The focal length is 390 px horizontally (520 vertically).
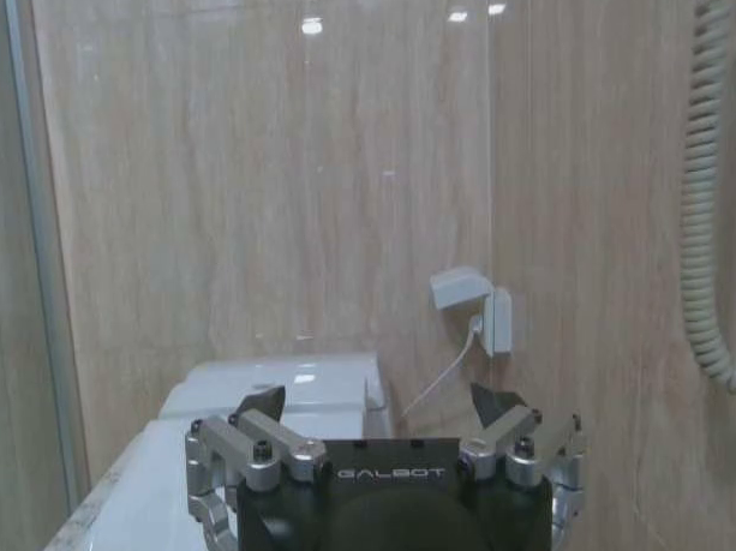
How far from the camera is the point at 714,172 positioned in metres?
0.260

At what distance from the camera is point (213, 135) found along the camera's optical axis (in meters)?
0.914

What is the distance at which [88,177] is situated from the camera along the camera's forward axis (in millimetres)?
947

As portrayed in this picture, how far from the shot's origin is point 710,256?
260mm

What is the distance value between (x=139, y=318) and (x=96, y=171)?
0.949 feet

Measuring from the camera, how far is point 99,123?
94.4 cm

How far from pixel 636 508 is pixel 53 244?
3.953 ft

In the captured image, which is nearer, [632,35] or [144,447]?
[632,35]

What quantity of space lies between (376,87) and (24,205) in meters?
0.851

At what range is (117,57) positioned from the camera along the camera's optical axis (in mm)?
940

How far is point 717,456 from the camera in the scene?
30.8 cm

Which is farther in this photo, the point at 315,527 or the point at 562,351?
the point at 562,351

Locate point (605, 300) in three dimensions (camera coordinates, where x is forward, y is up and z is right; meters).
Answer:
(0.455, -0.022, 0.278)

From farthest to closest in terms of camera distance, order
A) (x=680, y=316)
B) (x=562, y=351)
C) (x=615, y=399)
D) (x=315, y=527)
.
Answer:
(x=562, y=351), (x=615, y=399), (x=680, y=316), (x=315, y=527)

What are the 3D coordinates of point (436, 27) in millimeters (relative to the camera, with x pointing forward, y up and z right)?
(882, 421, 154)

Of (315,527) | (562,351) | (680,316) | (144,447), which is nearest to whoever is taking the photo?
(315,527)

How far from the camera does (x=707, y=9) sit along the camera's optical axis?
0.259 metres

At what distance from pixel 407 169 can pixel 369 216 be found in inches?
4.68

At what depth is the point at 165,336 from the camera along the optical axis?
962 mm

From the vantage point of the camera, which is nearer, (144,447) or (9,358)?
(144,447)

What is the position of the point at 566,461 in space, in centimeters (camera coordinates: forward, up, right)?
(15.9, -5.7, 8.1)

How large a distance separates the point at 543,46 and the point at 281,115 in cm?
55.4

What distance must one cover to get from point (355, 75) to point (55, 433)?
3.267 ft
